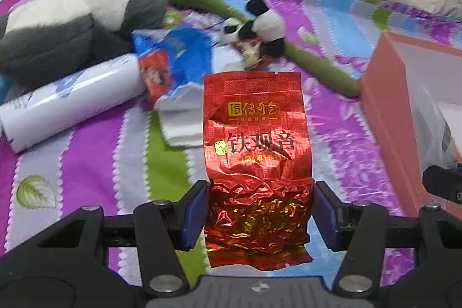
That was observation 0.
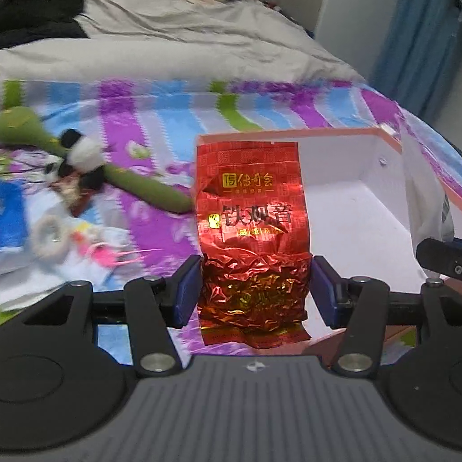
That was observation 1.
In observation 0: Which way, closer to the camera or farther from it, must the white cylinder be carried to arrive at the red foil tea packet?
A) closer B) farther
A)
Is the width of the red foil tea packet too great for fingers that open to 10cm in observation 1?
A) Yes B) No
B)
